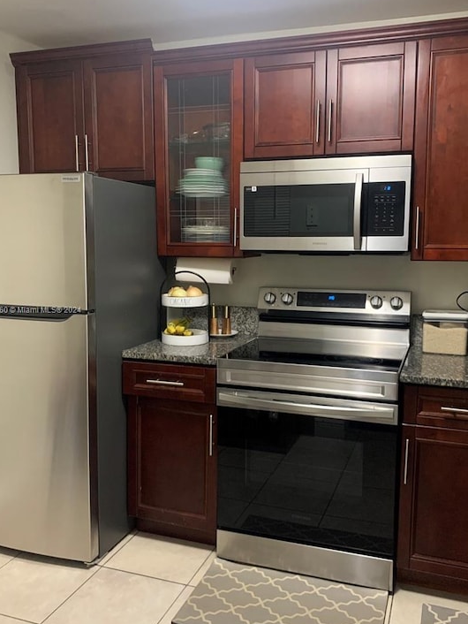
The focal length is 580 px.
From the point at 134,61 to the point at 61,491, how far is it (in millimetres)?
2037

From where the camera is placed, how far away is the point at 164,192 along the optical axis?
2860 mm

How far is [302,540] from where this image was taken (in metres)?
2.44

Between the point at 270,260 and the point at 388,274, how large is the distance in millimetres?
614

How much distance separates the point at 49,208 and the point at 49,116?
869 mm

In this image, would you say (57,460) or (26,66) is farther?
(26,66)

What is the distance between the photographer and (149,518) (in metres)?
2.75

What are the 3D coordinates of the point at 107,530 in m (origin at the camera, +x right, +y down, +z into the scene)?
(-0.57, 0.99, 2.62)

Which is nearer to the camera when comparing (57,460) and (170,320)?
(57,460)

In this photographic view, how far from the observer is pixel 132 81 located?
284 cm

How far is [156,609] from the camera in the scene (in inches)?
88.8

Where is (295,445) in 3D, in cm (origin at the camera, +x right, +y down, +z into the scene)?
(26, 55, 239)

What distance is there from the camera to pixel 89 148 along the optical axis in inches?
116

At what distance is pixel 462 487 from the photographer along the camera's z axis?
221 cm

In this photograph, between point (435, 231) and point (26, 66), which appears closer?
point (435, 231)

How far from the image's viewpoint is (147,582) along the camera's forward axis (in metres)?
2.44

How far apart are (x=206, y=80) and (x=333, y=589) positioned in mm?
2326

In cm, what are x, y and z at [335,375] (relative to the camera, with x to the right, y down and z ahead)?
(41, 25, 230)

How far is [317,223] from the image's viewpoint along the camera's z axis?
2570mm

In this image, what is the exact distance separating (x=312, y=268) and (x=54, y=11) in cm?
171

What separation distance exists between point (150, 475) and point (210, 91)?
1.83 meters
